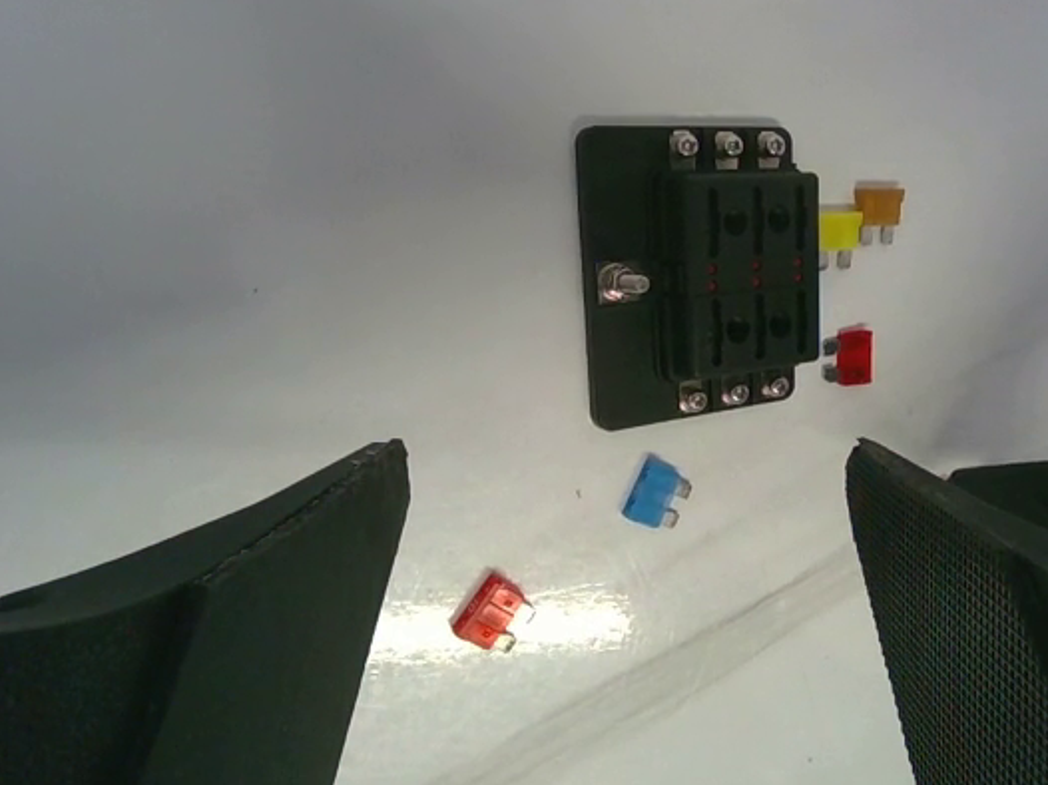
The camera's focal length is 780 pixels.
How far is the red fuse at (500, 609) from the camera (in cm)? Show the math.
Physical size ≈ 1.9 cm
Endpoints: (475, 644), (517, 588)
Apparent size = √((517 - 475)² + (644 - 588)²) = 70 px
Distance from the camera = focal length × physical size / apparent size = 780 × 1.9 / 70 = 21.2 cm
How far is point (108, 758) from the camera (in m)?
0.067
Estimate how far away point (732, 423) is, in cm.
25.0
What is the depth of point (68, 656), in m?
0.062
